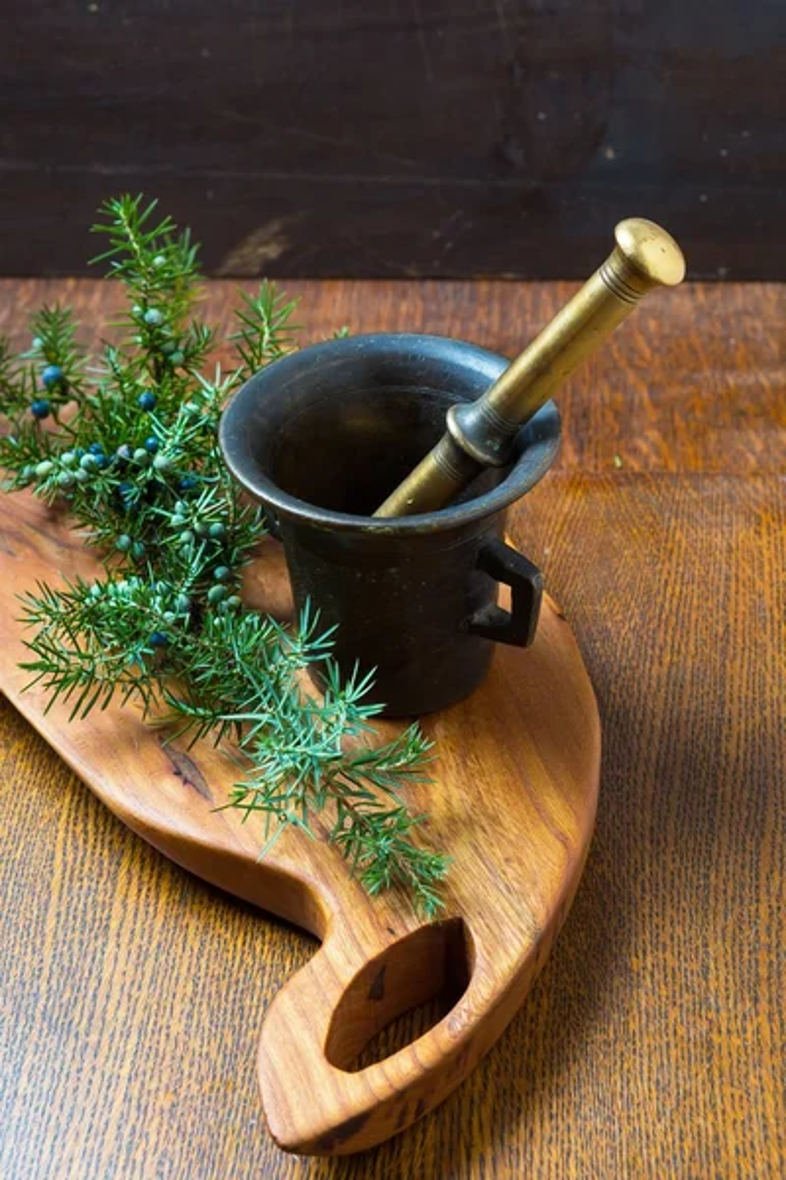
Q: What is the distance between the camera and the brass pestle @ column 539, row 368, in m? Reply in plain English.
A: The range from the camera to the brass pestle @ column 539, row 368 is 0.676 metres.
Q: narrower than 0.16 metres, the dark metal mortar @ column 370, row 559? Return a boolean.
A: true
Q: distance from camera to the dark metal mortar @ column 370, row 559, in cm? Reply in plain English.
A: The dark metal mortar @ column 370, row 559 sits 69.1 centimetres from the camera.
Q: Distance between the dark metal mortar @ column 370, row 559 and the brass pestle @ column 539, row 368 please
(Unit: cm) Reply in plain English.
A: Straight-line distance, the dark metal mortar @ column 370, row 559 to the brass pestle @ column 539, row 368: 8.7 centimetres.
